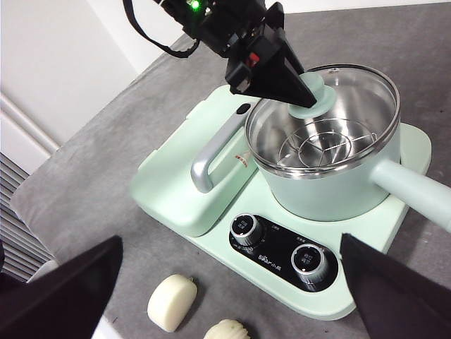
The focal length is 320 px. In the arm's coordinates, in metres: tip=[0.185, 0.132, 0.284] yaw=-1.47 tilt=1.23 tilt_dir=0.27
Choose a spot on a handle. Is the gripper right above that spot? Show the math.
Handle: at (425, 194)
Going straight down, the gripper lands: below the image
Gap right in the image ≈ 0.107 m
Gap up in the image ≈ 0.106 m
Image right, in the arm's axes = (cos(yaw), sin(yaw)) = (cos(-1.47), sin(-1.47)) = (0.101, -0.995)
Image up, in the arm's axes = (-sin(yaw), cos(yaw)) = (0.995, 0.101)
Move = gap right * image right + gap up * image up = 0.107 * (0.101, -0.995) + 0.106 * (0.995, 0.101) = (0.116, -0.096) m
Goal = tip + move = (0.185, 0.132) + (0.116, -0.096) = (0.301, 0.036) m
Distance to move = sqrt(0.116^2 + (-0.096)^2) = 0.151 m
Lined up (within 0.02 m)? 0.151 >= 0.02, so no
